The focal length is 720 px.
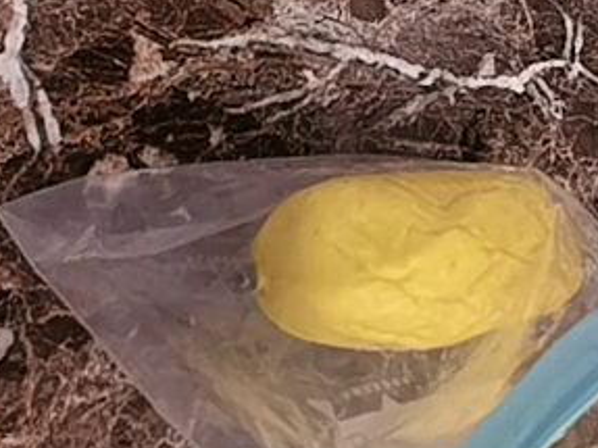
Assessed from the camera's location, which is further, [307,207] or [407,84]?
[407,84]

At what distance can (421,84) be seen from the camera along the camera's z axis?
24.9cm

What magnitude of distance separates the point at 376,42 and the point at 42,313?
14.2cm

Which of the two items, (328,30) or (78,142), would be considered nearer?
(78,142)

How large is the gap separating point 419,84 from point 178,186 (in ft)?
0.332

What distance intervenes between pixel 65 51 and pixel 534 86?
0.189m

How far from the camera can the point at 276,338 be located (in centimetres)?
18.4

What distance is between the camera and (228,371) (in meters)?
0.179

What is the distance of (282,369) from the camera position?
0.183 m

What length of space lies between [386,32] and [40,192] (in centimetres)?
13.2

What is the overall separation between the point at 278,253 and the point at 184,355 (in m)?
0.038

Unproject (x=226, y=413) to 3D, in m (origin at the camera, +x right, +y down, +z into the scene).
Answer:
(-0.019, 0.048, 0.178)

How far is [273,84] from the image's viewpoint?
0.716 feet

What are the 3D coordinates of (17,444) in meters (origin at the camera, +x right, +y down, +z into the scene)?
(-0.072, 0.055, 0.166)

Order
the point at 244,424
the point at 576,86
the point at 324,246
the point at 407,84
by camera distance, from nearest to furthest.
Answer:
the point at 324,246, the point at 244,424, the point at 407,84, the point at 576,86

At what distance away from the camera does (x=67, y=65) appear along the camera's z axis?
18.5 centimetres

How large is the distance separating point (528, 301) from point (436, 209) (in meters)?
0.034

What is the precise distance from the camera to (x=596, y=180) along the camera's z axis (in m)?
0.296

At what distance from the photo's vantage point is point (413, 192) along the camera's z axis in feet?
0.541

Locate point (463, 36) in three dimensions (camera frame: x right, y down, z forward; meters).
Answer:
(0.062, -0.073, 0.264)

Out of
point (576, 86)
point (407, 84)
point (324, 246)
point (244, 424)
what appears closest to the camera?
point (324, 246)

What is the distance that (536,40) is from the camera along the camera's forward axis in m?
0.287
